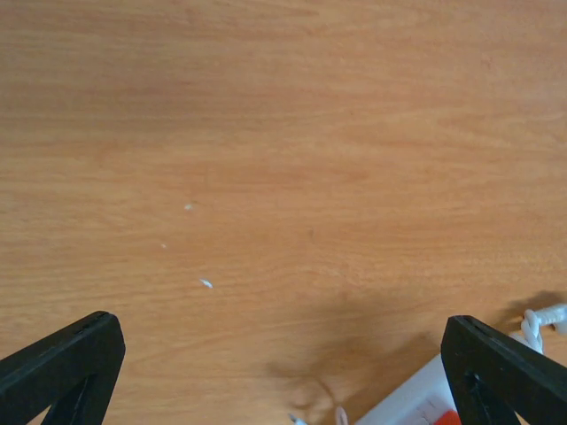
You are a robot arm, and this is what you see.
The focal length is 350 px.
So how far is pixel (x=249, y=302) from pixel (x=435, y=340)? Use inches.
6.4 inches.
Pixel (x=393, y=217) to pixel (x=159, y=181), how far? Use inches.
7.8 inches.
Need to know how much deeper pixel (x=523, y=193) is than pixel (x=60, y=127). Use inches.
2.9 inches.
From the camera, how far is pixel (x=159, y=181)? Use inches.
10.6 inches.
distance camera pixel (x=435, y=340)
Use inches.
11.5 inches.
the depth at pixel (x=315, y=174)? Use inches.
11.6 inches.
